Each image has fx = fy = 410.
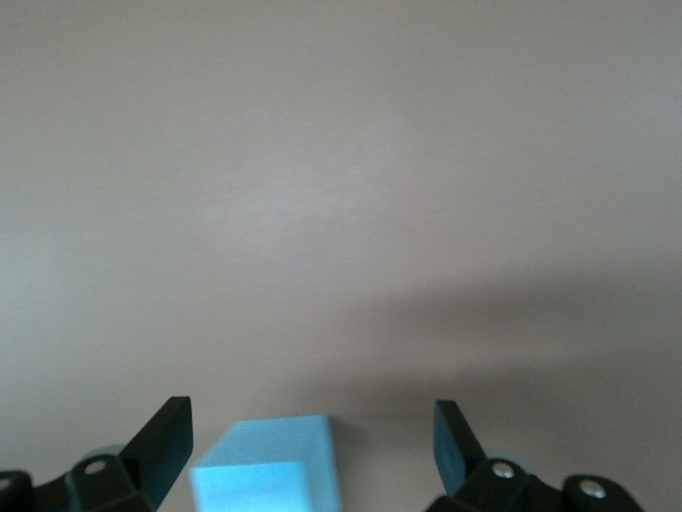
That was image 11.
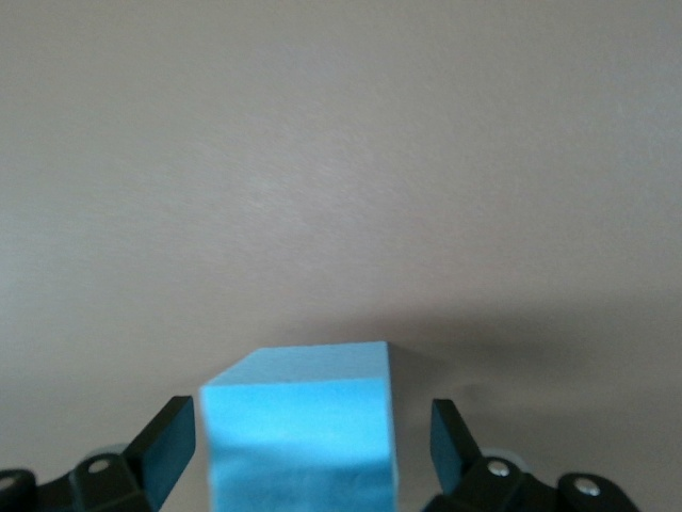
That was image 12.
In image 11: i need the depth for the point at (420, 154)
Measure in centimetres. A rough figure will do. 25
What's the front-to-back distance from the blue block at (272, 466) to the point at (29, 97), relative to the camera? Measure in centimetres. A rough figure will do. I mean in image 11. 8
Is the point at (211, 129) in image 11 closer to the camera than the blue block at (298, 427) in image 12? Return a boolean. False
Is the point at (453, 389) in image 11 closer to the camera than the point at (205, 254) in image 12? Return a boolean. False
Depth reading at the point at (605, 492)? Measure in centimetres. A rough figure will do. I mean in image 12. 9
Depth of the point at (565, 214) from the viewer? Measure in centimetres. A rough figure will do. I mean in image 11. 24
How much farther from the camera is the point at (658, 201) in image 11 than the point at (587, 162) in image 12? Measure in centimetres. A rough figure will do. 6
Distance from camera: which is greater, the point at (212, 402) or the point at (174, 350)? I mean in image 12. point at (174, 350)
